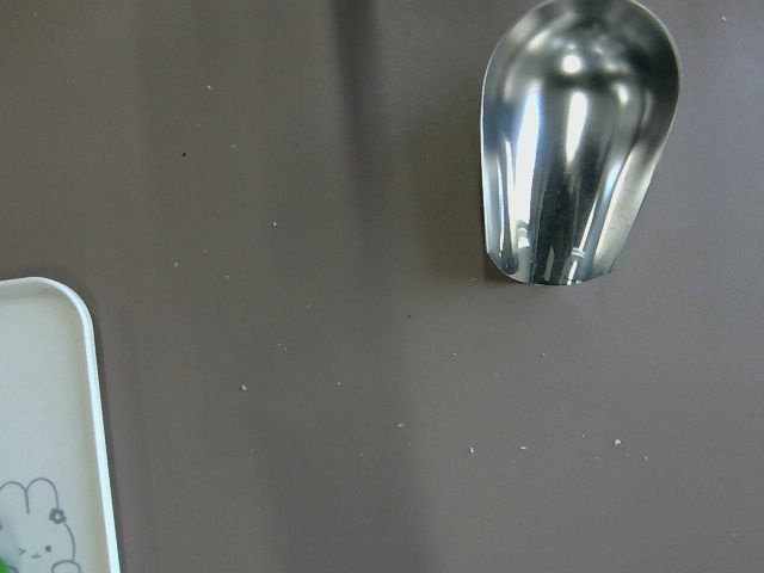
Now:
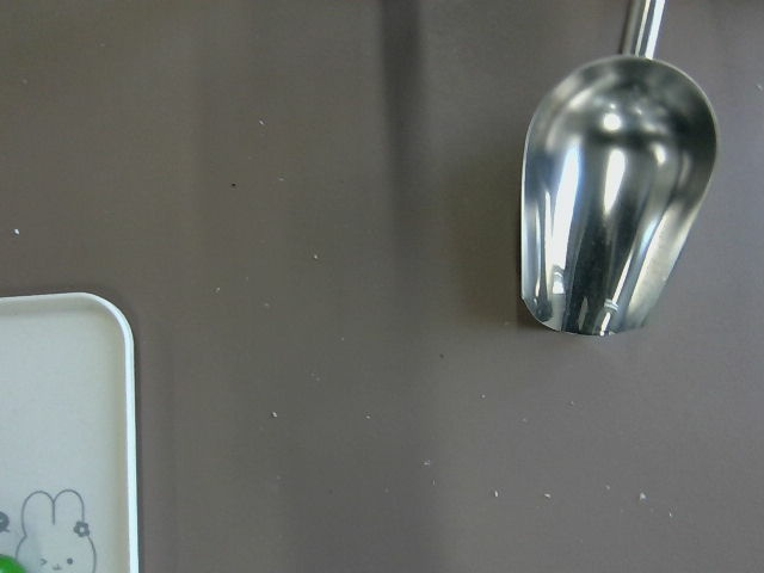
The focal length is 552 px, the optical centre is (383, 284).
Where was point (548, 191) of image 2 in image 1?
[508, 141]
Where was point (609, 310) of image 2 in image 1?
[576, 259]
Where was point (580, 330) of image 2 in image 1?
[548, 280]
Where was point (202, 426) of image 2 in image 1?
[171, 405]
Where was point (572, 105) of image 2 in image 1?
[530, 48]
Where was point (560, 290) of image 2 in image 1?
[526, 243]
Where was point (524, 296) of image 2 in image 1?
[489, 250]
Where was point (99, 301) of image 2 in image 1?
[52, 284]
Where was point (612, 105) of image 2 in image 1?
[572, 46]
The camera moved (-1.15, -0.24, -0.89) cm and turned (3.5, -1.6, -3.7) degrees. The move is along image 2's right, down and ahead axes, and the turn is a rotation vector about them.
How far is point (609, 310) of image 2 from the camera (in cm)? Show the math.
In image 1: (576, 259)
Lens distortion: small
With the camera's turn undone = (576, 259) rotated by (-3.5, 1.6, 3.7) degrees = (594, 306)
Disparity in x = 594 − 609 = -15 px
Pixels from centre = 594 − 383 = 211 px
Depth = (focal length × move right − pixels from centre × move ahead) / disparity = (552 × (-1.15) − 211 × (-0.89)) / (-15) = (-634.8 − (-187.79)) / (-15) = -447.01 / (-15) = 29.8 cm
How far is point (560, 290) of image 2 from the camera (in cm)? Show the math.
In image 1: (526, 243)
Lens distortion: small
With the camera's turn undone = (526, 243) rotated by (-3.5, 1.6, 3.7) degrees = (544, 286)
Disparity in x = 544 − 560 = -16 px
Pixels from centre = 544 − 383 = 161 px
Depth = (focal length × move right − pixels from centre × move ahead) / disparity = (552 × (-1.15) − 161 × (-0.89)) / (-16) = (-634.8 − (-143.29)) / (-16) = -491.51 / (-16) = 30.7 cm
